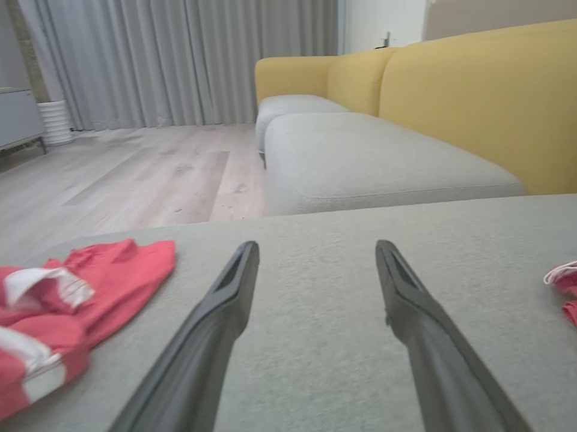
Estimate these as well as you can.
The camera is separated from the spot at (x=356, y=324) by 0.213 m.
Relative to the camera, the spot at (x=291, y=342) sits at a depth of 0.205 m.
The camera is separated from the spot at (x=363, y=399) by 0.164 m.
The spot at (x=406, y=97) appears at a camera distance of 1.256 m.
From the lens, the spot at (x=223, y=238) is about 0.362 m away.
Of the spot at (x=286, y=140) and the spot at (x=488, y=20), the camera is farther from the spot at (x=488, y=20).
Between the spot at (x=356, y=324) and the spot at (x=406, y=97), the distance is 1.291 m.
